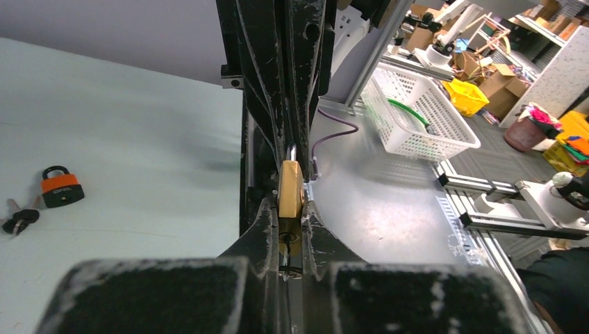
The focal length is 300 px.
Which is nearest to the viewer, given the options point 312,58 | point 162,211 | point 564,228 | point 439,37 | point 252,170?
point 312,58

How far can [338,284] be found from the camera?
3.3 centimetres

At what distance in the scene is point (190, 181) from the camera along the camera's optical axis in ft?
1.733

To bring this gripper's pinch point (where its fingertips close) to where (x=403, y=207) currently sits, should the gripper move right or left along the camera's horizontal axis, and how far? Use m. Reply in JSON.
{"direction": "right", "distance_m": 0.238}

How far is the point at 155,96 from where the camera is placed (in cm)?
64.4

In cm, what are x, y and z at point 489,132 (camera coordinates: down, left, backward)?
(-36.7, -203.3, -313.1)

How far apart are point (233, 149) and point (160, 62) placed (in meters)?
0.331

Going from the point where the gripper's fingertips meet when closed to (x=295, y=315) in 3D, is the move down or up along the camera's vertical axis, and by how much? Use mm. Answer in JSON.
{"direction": "down", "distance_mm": 192}

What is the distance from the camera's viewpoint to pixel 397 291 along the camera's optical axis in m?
0.032

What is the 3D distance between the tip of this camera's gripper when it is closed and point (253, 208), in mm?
390

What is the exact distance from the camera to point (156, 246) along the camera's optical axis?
17.04 inches

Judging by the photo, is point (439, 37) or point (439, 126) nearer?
point (439, 126)

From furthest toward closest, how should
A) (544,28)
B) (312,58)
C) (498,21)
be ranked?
1. (498,21)
2. (544,28)
3. (312,58)

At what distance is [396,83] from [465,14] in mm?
533

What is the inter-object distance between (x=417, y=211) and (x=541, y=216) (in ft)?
1.255

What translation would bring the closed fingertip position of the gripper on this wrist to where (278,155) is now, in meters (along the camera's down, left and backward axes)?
(-0.025, 0.008, -0.012)

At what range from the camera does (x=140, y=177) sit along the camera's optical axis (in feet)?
1.641

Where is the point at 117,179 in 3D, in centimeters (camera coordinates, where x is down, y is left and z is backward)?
(1.9, 29.2, -48.4)

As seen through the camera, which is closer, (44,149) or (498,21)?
(44,149)

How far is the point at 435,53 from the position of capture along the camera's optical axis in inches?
49.88

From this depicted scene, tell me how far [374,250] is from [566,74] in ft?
11.957

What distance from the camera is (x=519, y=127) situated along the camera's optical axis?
300.7 centimetres

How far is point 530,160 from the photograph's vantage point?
3014mm

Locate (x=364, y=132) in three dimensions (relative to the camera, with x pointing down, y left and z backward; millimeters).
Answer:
(-95, -187, -818)

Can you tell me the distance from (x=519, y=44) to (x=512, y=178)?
2.216 meters

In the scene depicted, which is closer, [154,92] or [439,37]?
[154,92]

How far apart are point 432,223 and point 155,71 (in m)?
0.760
